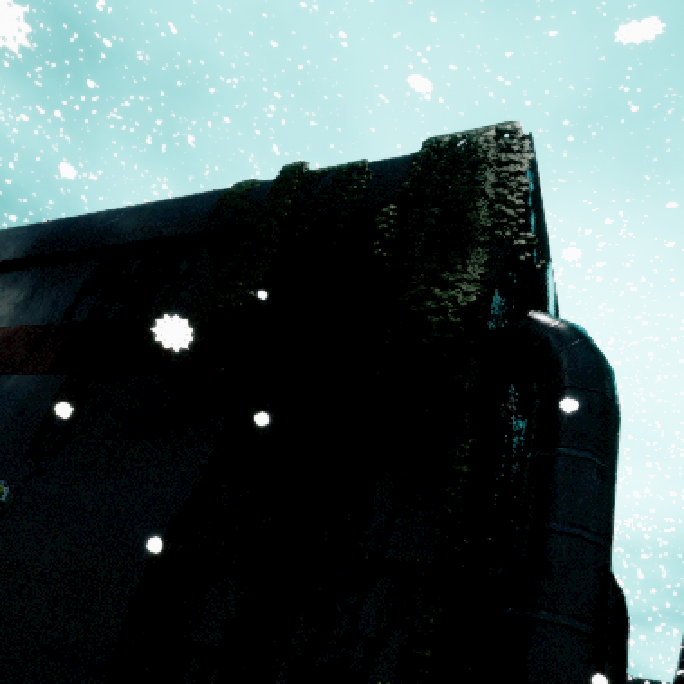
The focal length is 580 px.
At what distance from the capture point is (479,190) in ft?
21.8

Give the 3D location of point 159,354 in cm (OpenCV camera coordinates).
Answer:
(-231, 20, 762)

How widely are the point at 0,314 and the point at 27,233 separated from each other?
1.99m

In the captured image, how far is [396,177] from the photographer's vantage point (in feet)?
25.3

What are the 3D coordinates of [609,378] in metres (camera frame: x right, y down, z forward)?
(2.97, 0.41, 6.22)

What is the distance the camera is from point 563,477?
17.8 feet

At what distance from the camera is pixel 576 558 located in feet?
16.1

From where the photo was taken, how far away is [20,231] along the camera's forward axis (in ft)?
38.3

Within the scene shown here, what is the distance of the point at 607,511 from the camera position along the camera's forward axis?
209 inches

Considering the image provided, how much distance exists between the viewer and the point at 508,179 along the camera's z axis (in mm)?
6649

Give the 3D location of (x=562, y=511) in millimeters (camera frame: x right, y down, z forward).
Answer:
(2113, 1614, 5217)

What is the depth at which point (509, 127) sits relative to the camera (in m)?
7.30

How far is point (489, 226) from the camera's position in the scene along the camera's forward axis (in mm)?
6241
